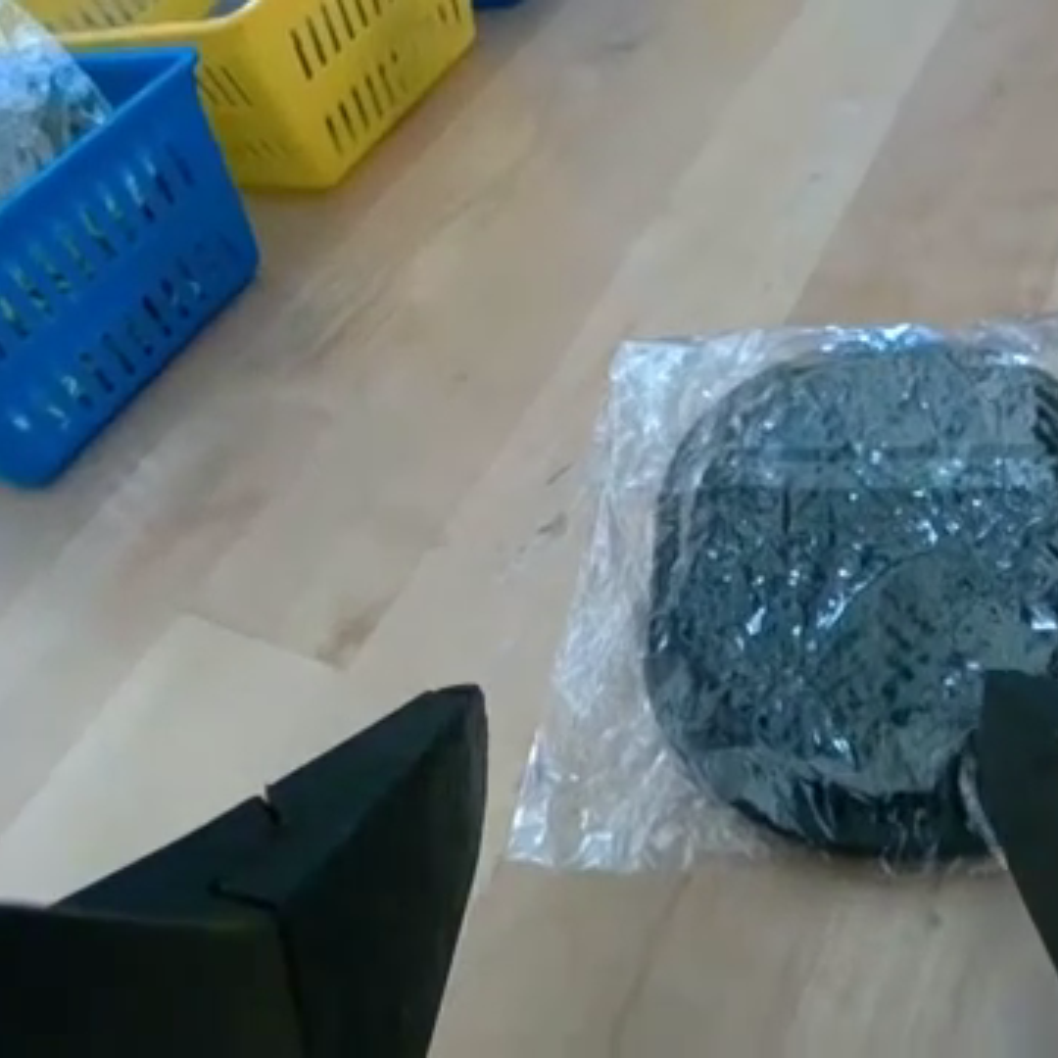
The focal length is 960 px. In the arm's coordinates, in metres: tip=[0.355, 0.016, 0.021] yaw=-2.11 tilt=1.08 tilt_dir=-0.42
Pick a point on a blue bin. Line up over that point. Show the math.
Blue bin: pixel (1, 354)
Where the gripper would land: (757, 805)
Gap right in the picture ≈ -0.157 m
Gap up in the picture ≈ 0.111 m
Picture right, in the arm's axes = (cos(yaw), sin(yaw)) = (cos(-2.11), sin(-2.11)) = (-0.513, -0.858)
Picture up, in the arm's axes = (-sin(yaw), cos(yaw)) = (0.858, -0.513)
Move = gap right × picture right + gap up × picture up = -0.157 × (-0.513, -0.858) + 0.111 × (0.858, -0.513) = (0.176, 0.078) m
New position = tip + move = (0.355, 0.016) + (0.176, 0.078) = (0.531, 0.094) m
Distance to move = √(0.176² + 0.078²) = 0.193 m
Lined up before moving (within 0.02 m)? 0.193 ≥ 0.02, so no
